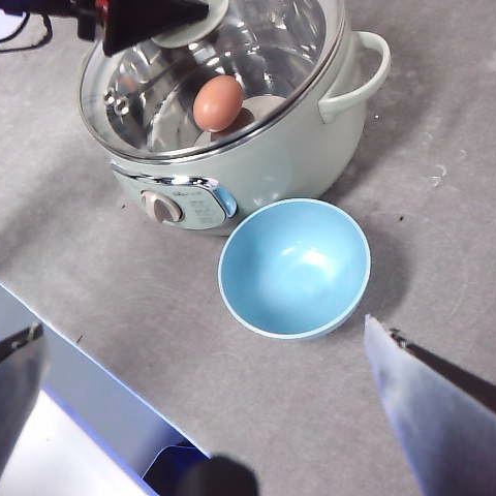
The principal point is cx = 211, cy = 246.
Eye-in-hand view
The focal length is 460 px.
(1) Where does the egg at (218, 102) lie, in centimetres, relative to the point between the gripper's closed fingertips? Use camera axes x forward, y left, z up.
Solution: (29.9, -0.6, 15.9)
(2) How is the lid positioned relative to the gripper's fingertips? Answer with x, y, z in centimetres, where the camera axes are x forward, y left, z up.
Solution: (31.2, -5.7, 21.9)
